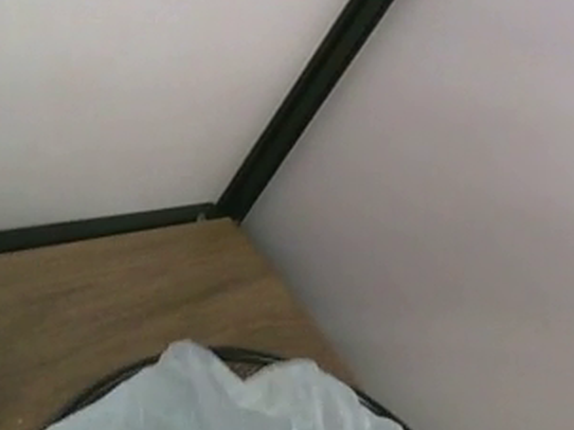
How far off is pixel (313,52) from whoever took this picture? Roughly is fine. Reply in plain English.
About 83 cm.
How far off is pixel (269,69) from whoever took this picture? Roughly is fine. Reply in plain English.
About 80 cm.
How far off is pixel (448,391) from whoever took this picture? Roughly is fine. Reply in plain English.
About 80 cm.
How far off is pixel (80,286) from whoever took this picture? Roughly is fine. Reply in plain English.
About 69 cm.
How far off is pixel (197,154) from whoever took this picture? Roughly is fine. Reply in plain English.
About 84 cm.
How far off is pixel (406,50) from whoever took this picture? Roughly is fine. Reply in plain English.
About 79 cm.
